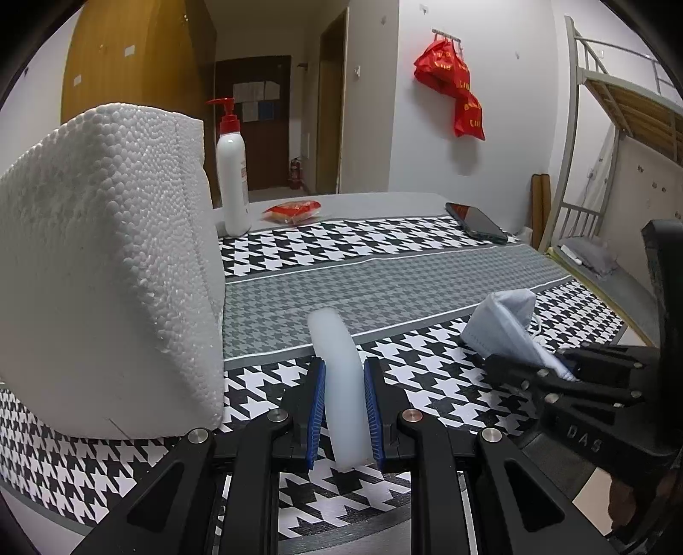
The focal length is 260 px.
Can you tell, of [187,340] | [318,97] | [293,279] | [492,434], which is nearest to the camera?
[492,434]

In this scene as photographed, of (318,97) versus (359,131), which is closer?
(359,131)

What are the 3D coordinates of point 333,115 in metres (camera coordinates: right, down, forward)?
(-0.106, -1.853, 2.215)

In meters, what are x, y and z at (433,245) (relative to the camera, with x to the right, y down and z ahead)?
(0.125, -0.072, 0.346)

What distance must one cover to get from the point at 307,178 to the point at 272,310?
3.248 meters

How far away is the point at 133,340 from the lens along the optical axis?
2.95 inches

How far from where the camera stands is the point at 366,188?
1.581 meters

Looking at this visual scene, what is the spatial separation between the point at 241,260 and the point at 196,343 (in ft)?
0.646

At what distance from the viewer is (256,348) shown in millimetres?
187

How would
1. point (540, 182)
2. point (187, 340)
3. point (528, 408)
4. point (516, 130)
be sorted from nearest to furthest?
point (187, 340) → point (528, 408) → point (516, 130) → point (540, 182)

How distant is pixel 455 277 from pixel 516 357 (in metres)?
0.149

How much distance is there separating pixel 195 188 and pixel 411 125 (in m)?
1.381

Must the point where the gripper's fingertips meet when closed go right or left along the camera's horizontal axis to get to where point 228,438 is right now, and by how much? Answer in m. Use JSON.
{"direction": "left", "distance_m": 0.038}

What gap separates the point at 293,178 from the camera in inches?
133.55

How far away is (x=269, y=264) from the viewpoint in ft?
0.939

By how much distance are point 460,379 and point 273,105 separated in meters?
3.935

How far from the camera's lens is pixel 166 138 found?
0.268ft

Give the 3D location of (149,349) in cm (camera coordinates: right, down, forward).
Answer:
(-7.5, 2.0, 7.9)

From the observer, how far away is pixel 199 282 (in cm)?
13.9

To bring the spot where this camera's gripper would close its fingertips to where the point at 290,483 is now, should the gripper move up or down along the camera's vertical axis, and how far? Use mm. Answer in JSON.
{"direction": "down", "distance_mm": 62}

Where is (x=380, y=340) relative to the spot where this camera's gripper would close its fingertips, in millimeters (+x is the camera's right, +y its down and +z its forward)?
(29, -2, 69)

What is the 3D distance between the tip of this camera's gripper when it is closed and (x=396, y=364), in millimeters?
64

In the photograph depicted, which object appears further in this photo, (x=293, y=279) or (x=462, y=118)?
(x=462, y=118)

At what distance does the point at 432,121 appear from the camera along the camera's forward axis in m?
1.147

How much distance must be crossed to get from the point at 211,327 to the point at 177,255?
2.48 inches

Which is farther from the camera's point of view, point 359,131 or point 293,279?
point 359,131

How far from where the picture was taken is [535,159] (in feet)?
4.860
